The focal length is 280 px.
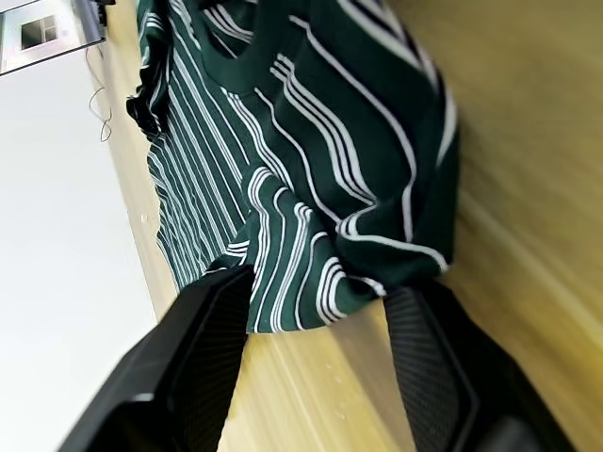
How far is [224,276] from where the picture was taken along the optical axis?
8.1cm

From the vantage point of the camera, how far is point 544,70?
6.2 centimetres

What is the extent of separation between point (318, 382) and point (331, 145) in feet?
0.401

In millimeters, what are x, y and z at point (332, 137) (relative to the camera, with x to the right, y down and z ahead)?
(8, -33, 88)

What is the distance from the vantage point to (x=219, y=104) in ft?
0.602

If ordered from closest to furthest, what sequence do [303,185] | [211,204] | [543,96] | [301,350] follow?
[543,96], [303,185], [301,350], [211,204]

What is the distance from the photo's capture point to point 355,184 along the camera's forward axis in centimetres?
8.5

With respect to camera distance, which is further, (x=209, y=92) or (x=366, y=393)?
(x=209, y=92)

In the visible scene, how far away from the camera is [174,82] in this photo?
0.813 feet

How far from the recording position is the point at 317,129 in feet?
0.300

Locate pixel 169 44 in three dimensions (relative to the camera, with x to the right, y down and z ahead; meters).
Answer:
(-0.116, -0.170, 0.243)

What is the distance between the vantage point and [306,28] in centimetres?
9.8

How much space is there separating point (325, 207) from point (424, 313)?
5.2 centimetres

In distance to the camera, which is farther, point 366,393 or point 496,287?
point 366,393

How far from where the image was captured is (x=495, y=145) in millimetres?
73

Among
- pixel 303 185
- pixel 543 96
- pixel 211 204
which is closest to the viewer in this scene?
pixel 543 96

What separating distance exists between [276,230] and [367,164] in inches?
2.33

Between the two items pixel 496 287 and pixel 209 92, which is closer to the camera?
pixel 496 287

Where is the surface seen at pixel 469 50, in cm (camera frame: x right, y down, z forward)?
(4.2, -5.0, 7.4)

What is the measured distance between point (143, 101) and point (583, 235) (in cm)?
35.2

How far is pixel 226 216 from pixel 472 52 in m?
0.169

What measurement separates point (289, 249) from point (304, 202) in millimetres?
22

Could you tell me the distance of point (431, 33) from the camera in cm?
8.1
